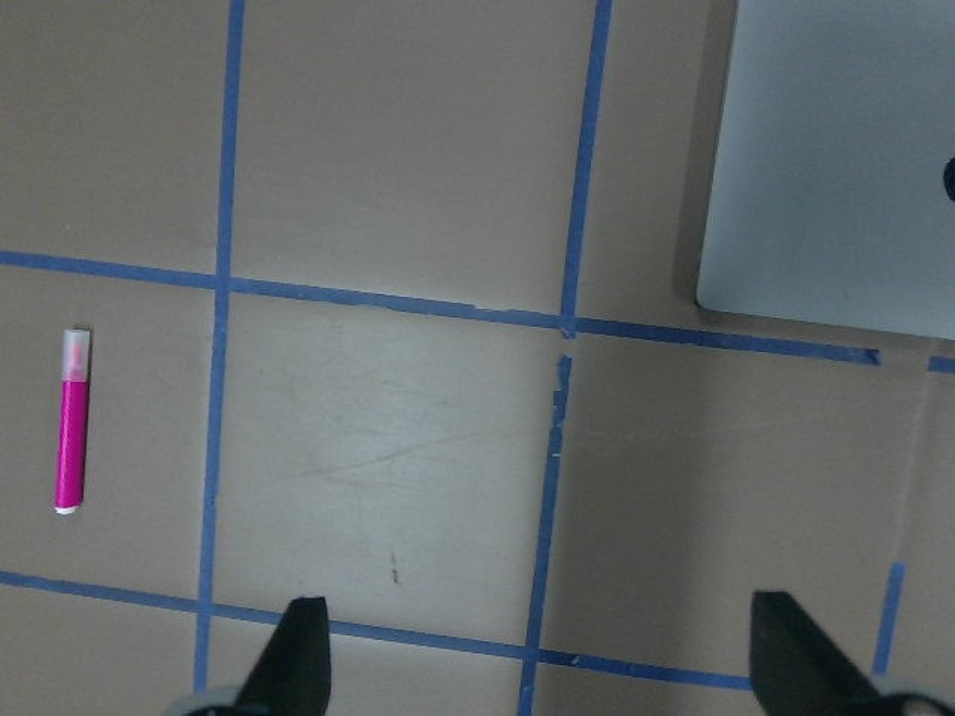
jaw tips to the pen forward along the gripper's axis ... 0.327 m
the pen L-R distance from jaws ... Left 0.302 m
